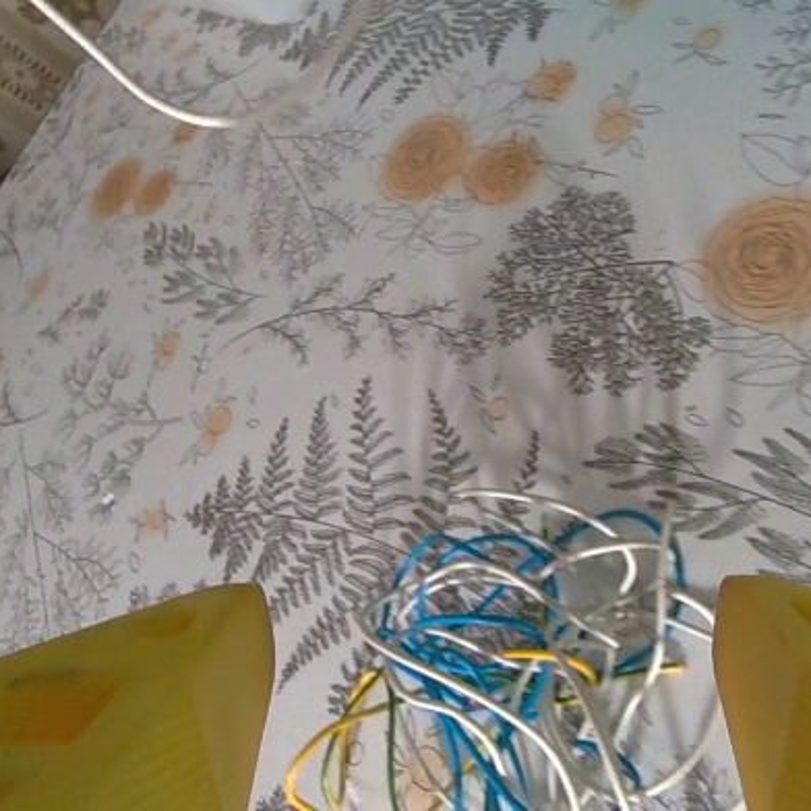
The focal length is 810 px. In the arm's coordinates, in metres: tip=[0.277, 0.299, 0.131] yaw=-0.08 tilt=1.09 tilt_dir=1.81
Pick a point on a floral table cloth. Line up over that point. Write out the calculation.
Floral table cloth: at (714, 205)
Where the gripper would land: (759, 710)
Gap right in the image ≈ 0.014 m, ignoring height (the point only appears left of the landing spot because of the viewpoint)
Gap up in the image ≈ 0.134 m
Image right, in the arm's axes = (cos(yaw), sin(yaw)) = (cos(-0.08), sin(-0.08)) = (0.997, -0.080)
Image up, in the arm's axes = (-sin(yaw), cos(yaw)) = (0.080, 0.997)
Move = gap right · image right + gap up · image up = 0.014 · (0.997, -0.080) + 0.134 · (0.080, 0.997) = (0.025, 0.132) m
New position = tip + move = (0.277, 0.299) + (0.025, 0.132) = (0.302, 0.431) m
Length of the move = √(0.025² + 0.132²) = 0.134 m
Lined up before moving (within 0.02 m)? 0.134 ≥ 0.02, so no
